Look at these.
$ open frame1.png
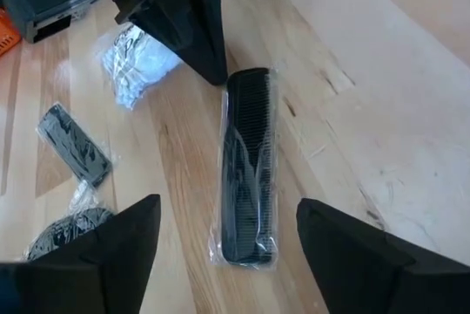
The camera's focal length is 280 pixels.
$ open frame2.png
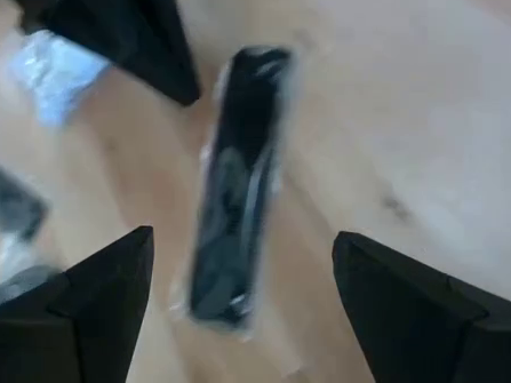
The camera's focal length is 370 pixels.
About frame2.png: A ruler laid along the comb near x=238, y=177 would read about 5.1 in.
